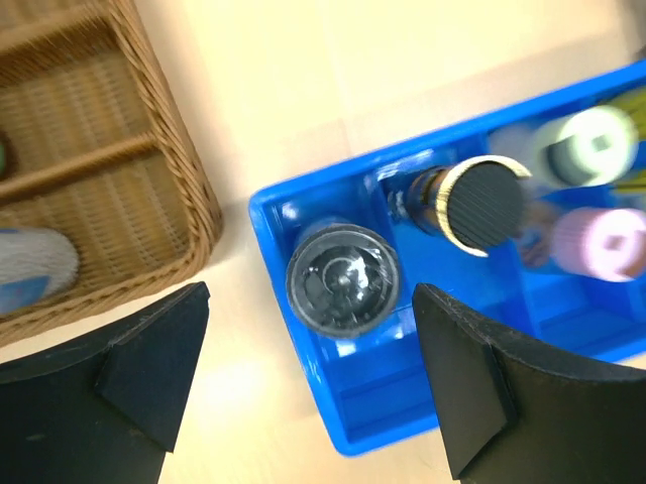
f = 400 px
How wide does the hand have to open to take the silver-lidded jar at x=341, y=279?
6.0 centimetres.
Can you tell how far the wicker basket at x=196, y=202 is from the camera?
27.3 centimetres.
